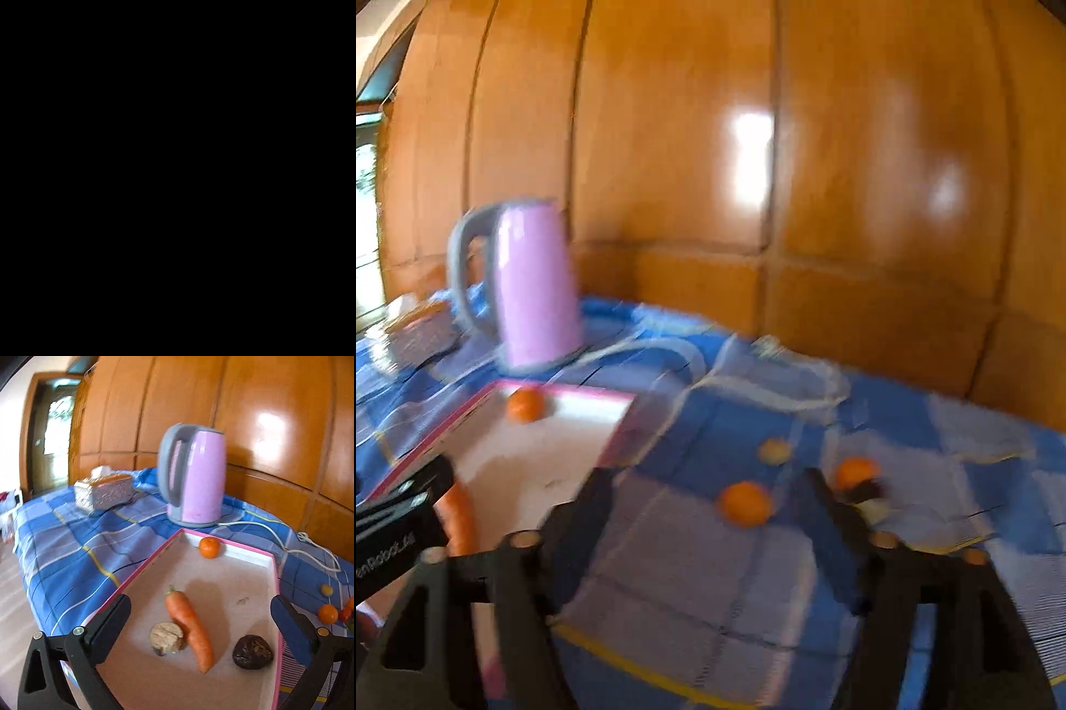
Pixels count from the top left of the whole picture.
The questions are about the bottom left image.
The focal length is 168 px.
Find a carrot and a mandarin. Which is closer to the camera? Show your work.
Carrot: at (190, 626), depth ≈ 15.7 cm
Mandarin: at (209, 547), depth ≈ 29.3 cm
Comparison: 15.7 < 29.3
Answer: carrot
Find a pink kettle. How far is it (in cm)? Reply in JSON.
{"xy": [193, 476], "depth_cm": 34.3}
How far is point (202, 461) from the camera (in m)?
0.33
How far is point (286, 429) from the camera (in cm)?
37.4
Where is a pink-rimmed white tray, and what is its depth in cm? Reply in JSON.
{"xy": [274, 574], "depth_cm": 24.8}
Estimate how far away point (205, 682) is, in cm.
12.4
